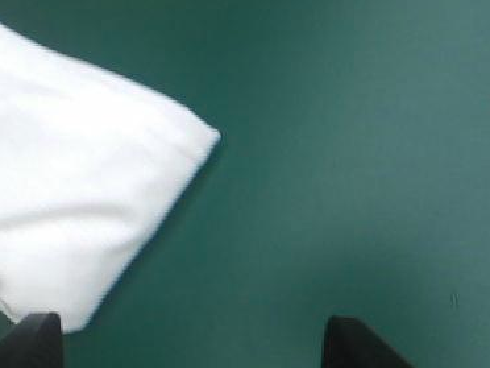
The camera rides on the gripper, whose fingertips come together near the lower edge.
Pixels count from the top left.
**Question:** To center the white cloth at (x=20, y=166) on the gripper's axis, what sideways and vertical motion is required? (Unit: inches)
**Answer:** left by 3.3 and down by 1.2

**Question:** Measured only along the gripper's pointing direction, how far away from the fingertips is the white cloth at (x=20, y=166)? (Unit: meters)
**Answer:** 0.202

